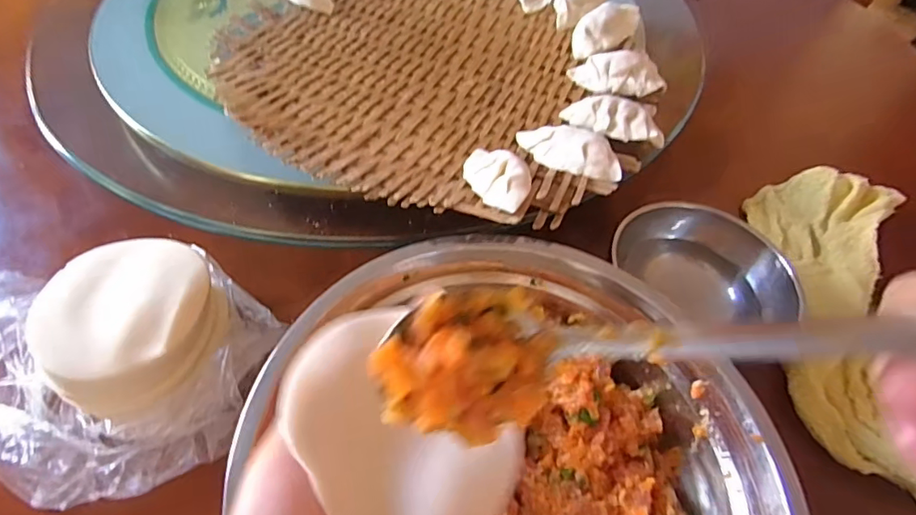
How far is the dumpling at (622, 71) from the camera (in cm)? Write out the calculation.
Endpoints: (567, 72), (665, 83)
Physical size ~ 8.3 cm
Apparent size = sqrt((665 - 567)**2 + (83 - 72)**2) = 99 px
Focal length ~ 500 px
Depth = focal length * physical size / apparent size = 500 * 8.3 / 99 = 41.9 cm
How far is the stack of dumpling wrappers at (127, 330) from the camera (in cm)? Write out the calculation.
Endpoints: (25, 330), (228, 330)
Physical size ~ 11.8 cm
Apparent size = 228 - 25 = 203 px
Depth = focal length * physical size / apparent size = 500 * 11.8 / 203 = 29.1 cm
